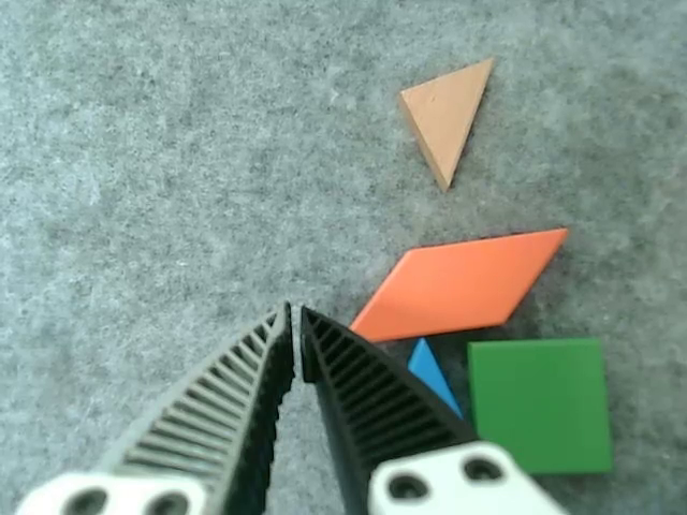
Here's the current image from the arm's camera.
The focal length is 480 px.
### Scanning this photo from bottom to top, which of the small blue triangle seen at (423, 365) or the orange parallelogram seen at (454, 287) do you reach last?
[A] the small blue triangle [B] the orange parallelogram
B

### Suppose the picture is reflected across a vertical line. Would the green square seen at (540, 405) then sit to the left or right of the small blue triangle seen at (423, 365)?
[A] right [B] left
B

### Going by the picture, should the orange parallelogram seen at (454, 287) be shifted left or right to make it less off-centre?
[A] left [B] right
A

